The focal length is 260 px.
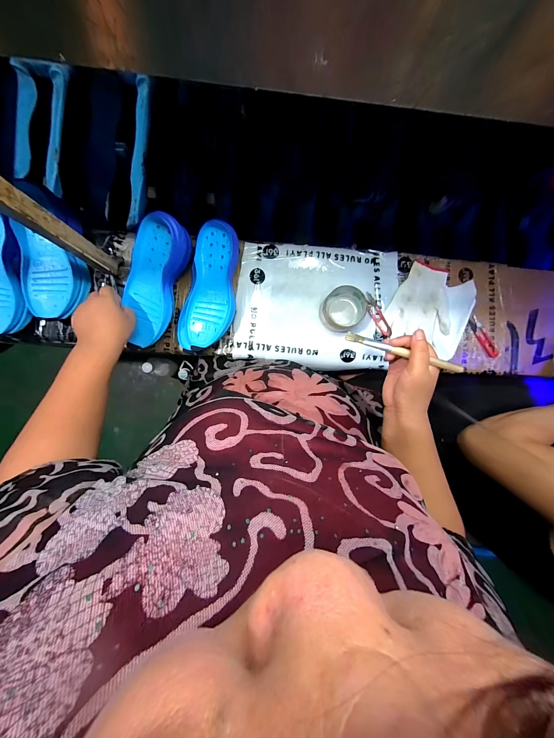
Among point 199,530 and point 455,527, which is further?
point 455,527

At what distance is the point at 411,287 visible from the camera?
55.9cm

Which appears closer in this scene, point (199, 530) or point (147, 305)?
point (199, 530)

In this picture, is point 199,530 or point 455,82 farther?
point 455,82

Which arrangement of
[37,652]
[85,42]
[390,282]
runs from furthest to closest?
[390,282] > [85,42] > [37,652]

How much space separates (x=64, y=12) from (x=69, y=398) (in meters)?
0.490

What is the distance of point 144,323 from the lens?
1.596ft

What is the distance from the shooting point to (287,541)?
0.600 feet

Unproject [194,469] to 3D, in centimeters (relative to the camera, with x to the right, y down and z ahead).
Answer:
(-6.6, 8.0, 20.8)

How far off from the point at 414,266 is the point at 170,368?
1.029 meters

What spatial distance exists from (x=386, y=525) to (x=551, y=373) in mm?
674

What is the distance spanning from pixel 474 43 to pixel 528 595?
0.930 metres

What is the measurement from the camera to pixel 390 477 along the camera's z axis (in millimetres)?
264

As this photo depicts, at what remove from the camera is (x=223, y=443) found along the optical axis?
235 millimetres

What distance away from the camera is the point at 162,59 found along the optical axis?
1.362 ft

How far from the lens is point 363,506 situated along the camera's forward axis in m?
0.224

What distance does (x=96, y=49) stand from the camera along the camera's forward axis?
362mm

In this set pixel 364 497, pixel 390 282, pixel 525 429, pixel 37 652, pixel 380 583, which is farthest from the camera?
pixel 390 282

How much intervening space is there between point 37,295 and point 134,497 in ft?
1.697

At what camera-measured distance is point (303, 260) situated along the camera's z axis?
0.549 metres

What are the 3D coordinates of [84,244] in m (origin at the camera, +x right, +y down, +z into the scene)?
(-0.294, -0.190, 0.399)

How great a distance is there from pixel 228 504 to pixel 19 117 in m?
0.943

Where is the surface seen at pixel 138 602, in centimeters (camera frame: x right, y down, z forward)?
(-7.1, 11.9, 13.3)
